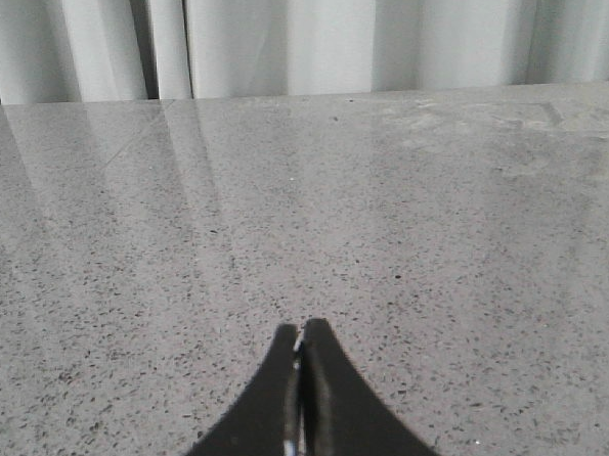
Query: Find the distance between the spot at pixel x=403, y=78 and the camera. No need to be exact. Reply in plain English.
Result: In this image, the depth of the spot at pixel x=403, y=78 is roughly 0.64 m.
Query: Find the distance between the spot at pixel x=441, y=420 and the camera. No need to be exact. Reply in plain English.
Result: In this image, the depth of the spot at pixel x=441, y=420 is roughly 0.19 m.
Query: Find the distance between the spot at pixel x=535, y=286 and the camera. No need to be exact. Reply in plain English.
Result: In this image, the depth of the spot at pixel x=535, y=286 is roughly 0.27 m.
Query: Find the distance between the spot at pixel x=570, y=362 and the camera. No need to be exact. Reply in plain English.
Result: In this image, the depth of the spot at pixel x=570, y=362 is roughly 0.22 m.
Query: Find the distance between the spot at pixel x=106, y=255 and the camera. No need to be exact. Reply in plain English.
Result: In this image, the depth of the spot at pixel x=106, y=255 is roughly 0.31 m.
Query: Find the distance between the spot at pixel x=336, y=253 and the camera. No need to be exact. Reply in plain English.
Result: In this image, the depth of the spot at pixel x=336, y=253 is roughly 0.30 m.
